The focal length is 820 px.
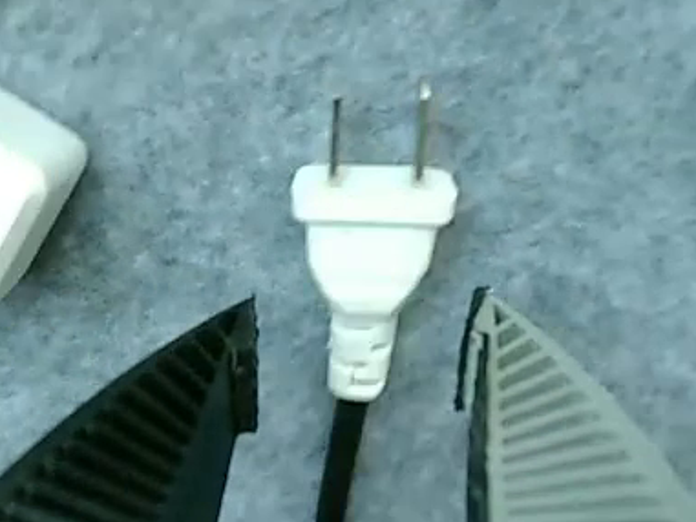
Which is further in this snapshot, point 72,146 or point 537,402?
point 72,146

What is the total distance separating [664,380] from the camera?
146mm

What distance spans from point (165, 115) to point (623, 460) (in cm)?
8.1

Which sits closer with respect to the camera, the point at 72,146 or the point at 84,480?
the point at 84,480

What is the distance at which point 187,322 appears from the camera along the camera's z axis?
0.144m

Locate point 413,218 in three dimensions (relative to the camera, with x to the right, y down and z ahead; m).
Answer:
(0.010, -0.007, 0.126)

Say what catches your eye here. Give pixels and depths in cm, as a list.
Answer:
- white two-prong plug [373, 219]: 12.6 cm

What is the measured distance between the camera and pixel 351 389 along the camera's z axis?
14.2cm

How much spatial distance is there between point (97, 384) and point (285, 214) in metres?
0.049

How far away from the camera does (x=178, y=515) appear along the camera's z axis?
92 mm

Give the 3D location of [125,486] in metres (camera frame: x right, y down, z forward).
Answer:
(-0.025, 0.025, 0.093)

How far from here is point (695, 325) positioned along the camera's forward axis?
0.142 metres

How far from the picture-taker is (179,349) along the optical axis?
0.117m

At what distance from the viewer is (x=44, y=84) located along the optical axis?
12.6cm

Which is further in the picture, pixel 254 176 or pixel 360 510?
pixel 360 510

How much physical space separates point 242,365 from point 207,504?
2.1 centimetres

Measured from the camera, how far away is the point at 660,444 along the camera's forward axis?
0.497 feet

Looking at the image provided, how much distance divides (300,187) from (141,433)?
0.046 metres
